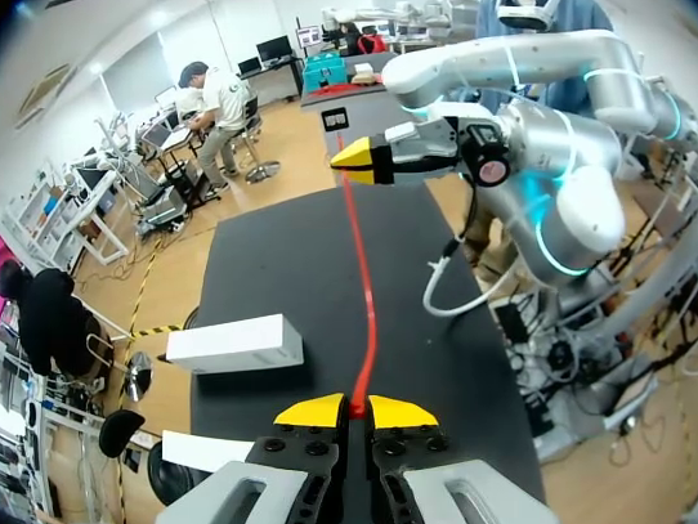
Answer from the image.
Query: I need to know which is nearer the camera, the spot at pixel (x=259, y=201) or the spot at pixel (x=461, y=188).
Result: the spot at pixel (x=461, y=188)
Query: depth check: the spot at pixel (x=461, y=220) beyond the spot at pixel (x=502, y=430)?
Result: yes
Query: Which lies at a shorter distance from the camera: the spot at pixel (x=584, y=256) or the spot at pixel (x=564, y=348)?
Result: the spot at pixel (x=584, y=256)
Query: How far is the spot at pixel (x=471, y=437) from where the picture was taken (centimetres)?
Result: roughly 36.7 cm
